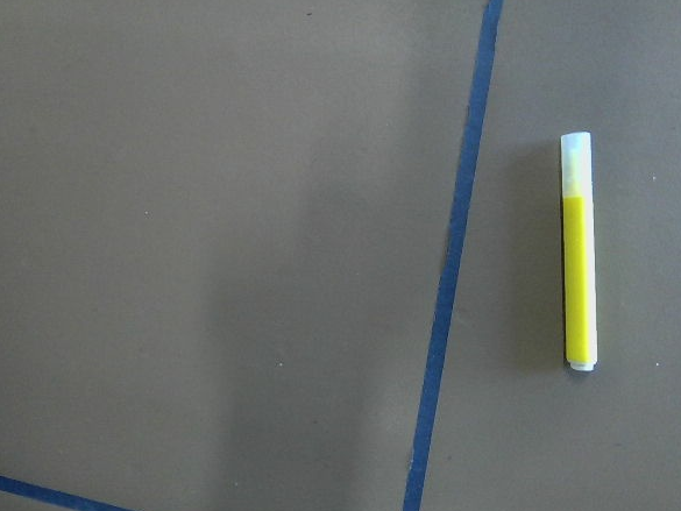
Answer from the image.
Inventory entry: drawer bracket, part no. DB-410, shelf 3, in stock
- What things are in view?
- A yellow and white pen or marker, blue stripes that look like tape, and a grey surface.
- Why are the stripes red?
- The stripes are blue, not red.
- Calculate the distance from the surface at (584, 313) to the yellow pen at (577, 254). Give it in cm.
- About 3.4 centimetres apart.
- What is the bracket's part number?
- DB-410
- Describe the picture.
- A yellow and white marker-like object lies on a plain grey surface marked with blue lines.
